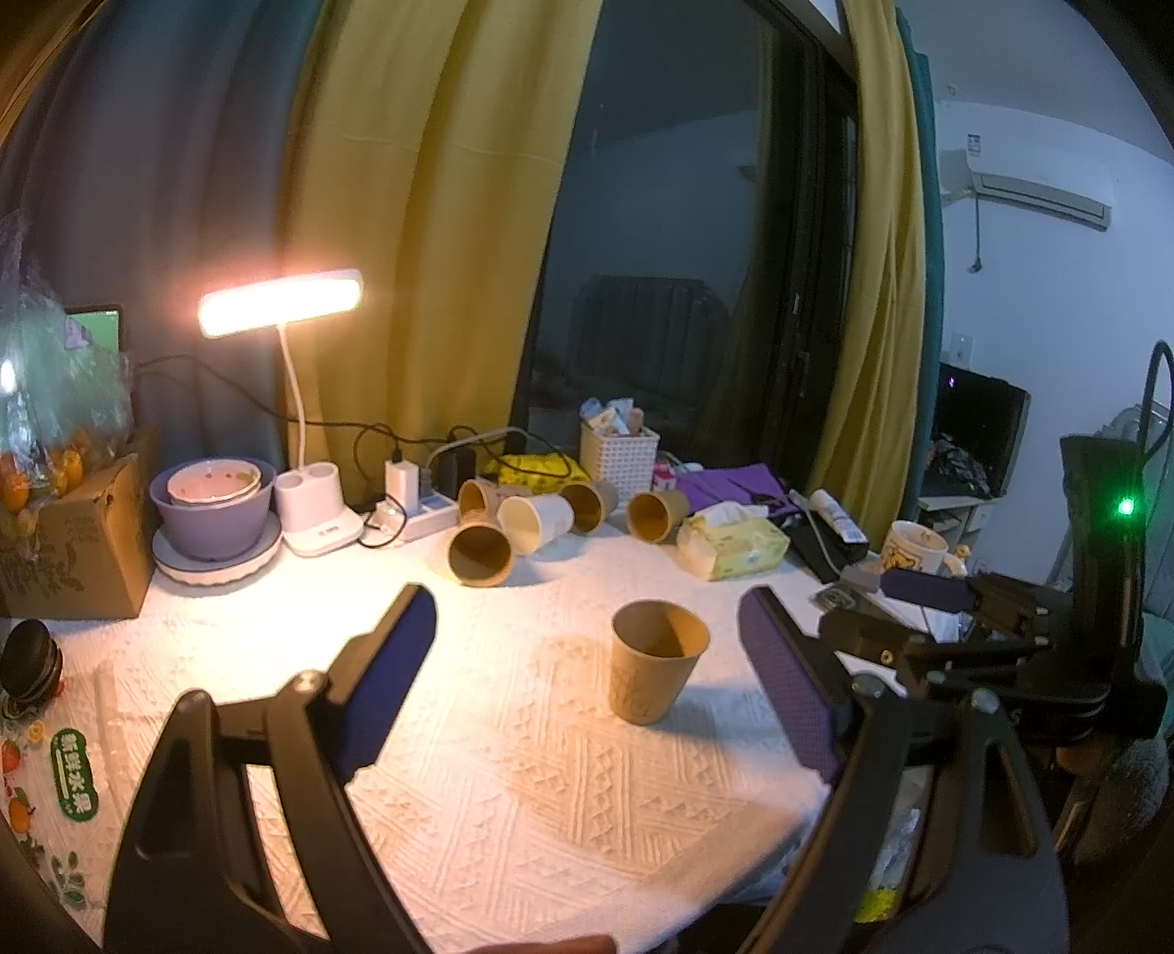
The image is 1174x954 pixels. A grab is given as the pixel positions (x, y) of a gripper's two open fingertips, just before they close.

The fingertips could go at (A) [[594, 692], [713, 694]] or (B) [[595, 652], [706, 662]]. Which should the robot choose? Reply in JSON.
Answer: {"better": "B", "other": "slips"}

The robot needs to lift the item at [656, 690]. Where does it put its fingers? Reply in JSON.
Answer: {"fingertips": [[596, 641], [709, 671]]}

